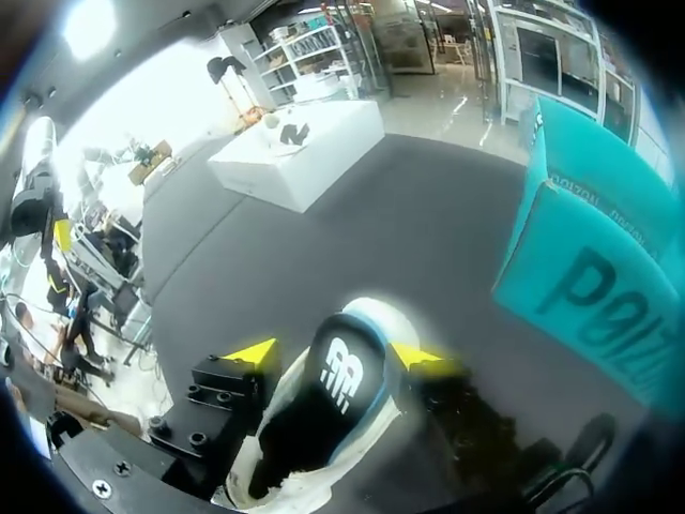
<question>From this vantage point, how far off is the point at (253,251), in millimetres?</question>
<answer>Around 371 millimetres.</answer>
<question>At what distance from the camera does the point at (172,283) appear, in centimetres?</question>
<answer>Around 41.4 centimetres.</answer>
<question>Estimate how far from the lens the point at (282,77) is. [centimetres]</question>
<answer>Around 359.2 centimetres.</answer>
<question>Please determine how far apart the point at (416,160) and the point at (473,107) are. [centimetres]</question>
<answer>Around 293.7 centimetres.</answer>
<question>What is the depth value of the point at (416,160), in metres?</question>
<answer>Around 0.382 metres.</answer>
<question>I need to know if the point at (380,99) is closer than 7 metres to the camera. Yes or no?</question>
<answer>Yes.</answer>
